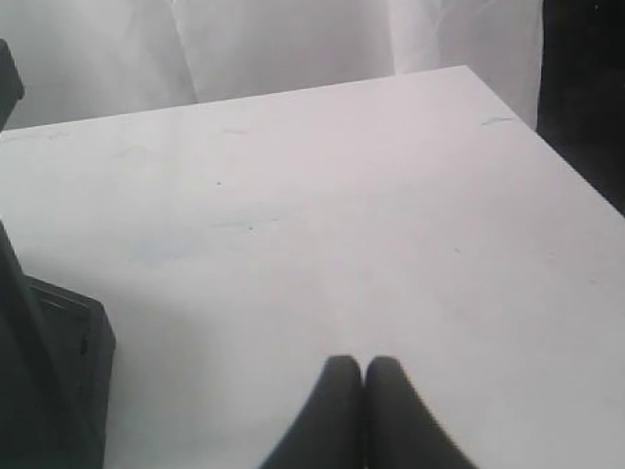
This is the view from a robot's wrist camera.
In the depth comparison of the surface at (443, 257) and the surface at (386, 185), the closer one is the surface at (443, 257).
Between the surface at (278, 180) and the surface at (213, 415), the object deeper in the scene is the surface at (278, 180).
distance from the surface at (213, 415) to the surface at (278, 180) is roughly 252 millimetres
Comparing how far the surface at (112, 59) and the surface at (362, 215) are from the camera, the farther is the surface at (112, 59).
The 3D distance between the surface at (443, 257) and the surface at (388, 29) comes to 438 millimetres.
The surface at (388, 29) appears at a camera distance of 776 millimetres.
